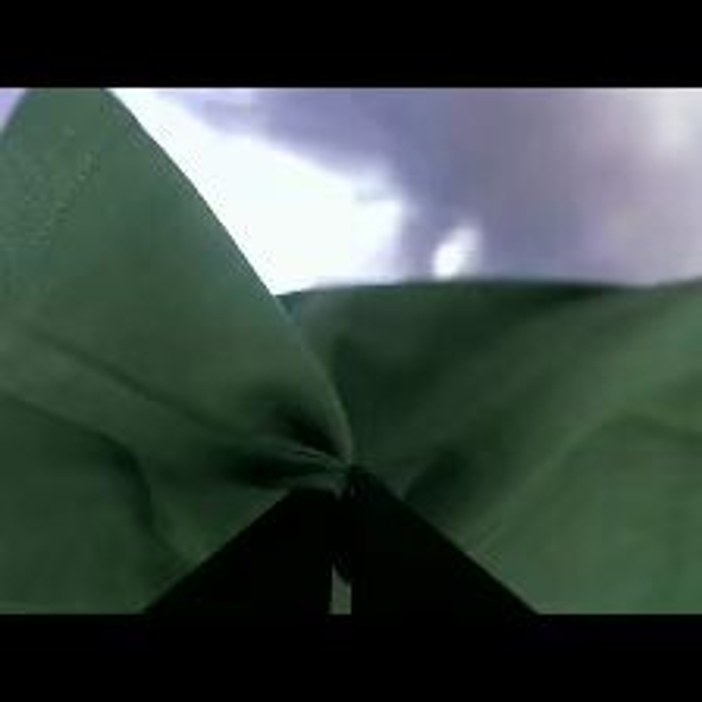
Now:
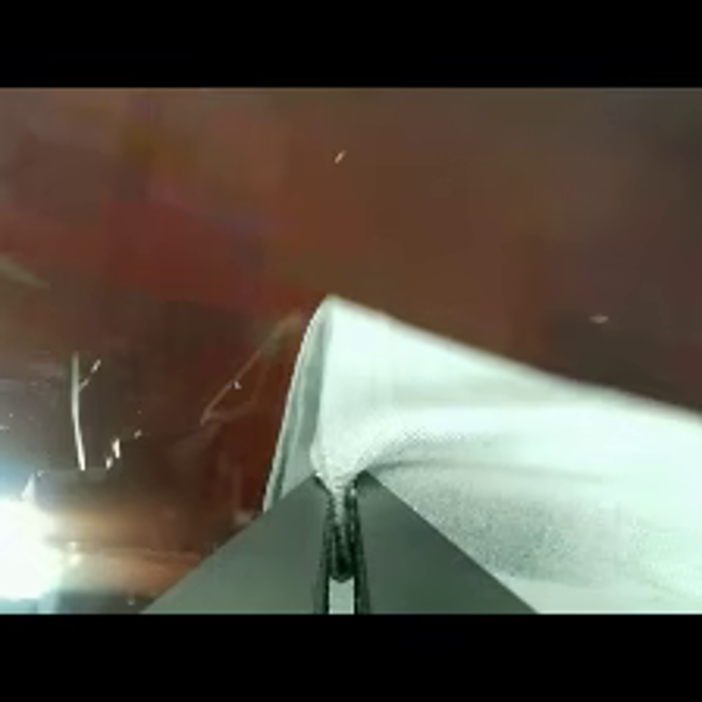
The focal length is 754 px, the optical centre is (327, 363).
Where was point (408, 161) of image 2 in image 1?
out of view
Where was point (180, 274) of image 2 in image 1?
out of view
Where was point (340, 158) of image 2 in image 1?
out of view
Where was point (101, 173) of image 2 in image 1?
out of view
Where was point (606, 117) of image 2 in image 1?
out of view
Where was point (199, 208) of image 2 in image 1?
out of view
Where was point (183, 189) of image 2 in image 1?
out of view
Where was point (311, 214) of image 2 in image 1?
out of view
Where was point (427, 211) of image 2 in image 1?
out of view
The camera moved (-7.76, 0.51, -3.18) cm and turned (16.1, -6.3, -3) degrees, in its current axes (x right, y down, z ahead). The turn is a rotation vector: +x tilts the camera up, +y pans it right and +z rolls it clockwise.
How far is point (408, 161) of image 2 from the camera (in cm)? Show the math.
Same point in image 1: out of view, so can't triangulate
Depth: about 26.1 cm
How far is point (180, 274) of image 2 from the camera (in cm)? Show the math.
Same point in image 1: out of view, so can't triangulate
Depth: about 24.1 cm
